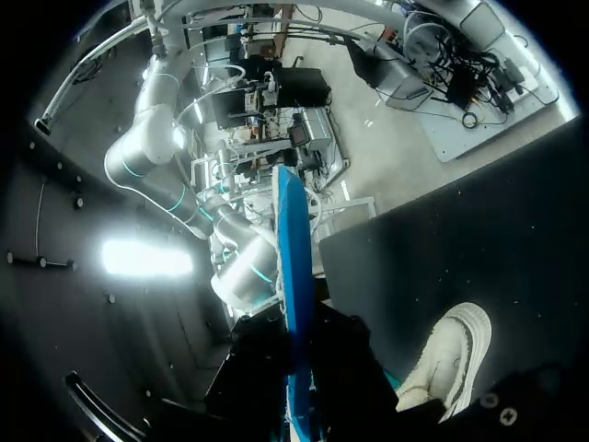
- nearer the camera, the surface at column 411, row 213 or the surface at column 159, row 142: the surface at column 411, row 213
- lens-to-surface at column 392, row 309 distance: 340 mm
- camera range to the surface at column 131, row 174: 368 mm
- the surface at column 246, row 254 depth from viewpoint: 370 mm
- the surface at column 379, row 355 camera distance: 402 mm
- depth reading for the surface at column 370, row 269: 423 mm
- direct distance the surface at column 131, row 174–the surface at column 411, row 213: 627 mm
